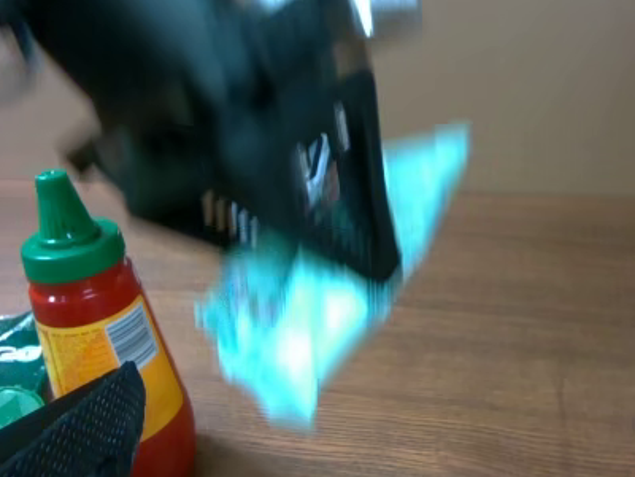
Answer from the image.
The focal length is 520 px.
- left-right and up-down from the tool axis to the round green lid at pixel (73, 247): left 14 centimetres and down 4 centimetres
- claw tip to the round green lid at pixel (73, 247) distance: 19 centimetres
